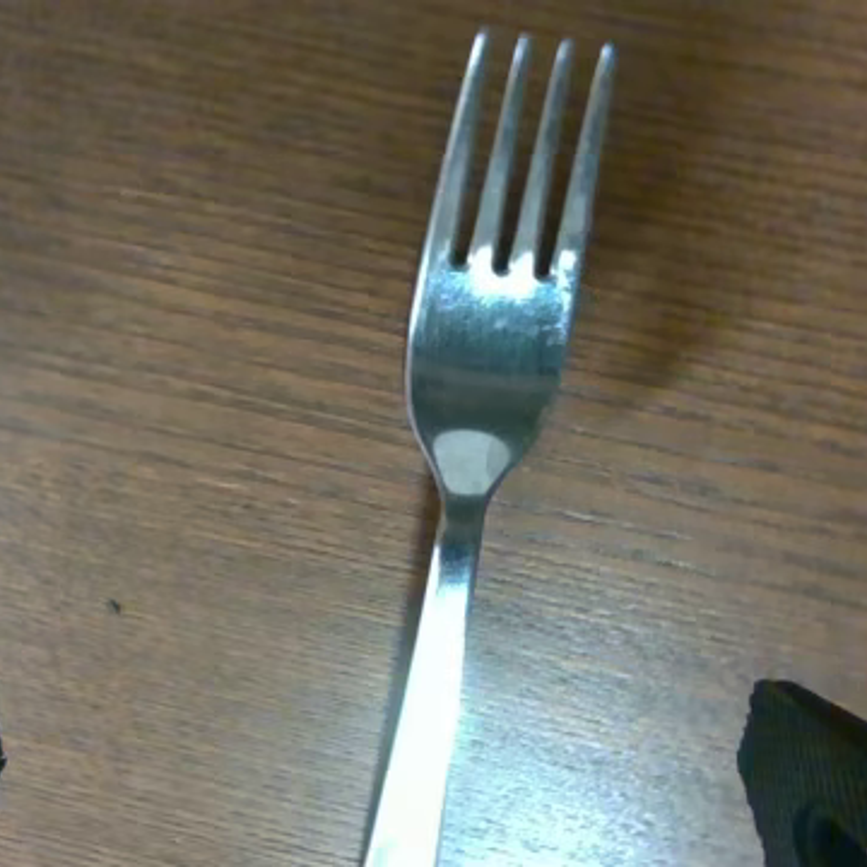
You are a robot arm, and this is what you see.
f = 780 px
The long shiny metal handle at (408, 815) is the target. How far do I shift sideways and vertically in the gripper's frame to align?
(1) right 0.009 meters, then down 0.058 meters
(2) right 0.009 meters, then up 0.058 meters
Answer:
1
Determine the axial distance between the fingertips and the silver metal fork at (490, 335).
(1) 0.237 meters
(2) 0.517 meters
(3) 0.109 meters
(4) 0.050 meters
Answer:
4
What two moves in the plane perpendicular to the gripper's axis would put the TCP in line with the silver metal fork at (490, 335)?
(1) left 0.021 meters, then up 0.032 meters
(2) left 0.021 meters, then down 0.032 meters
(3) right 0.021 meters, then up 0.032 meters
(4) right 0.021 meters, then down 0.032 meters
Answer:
3
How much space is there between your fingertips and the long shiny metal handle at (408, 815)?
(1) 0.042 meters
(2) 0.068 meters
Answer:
2
